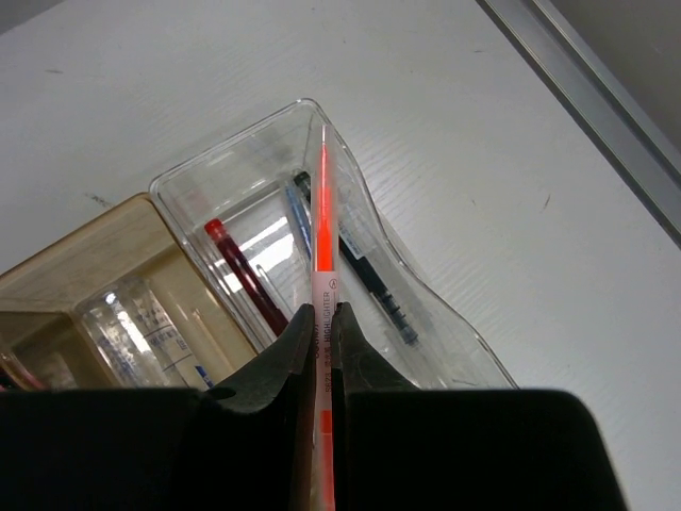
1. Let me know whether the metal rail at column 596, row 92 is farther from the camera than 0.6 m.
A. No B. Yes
A.
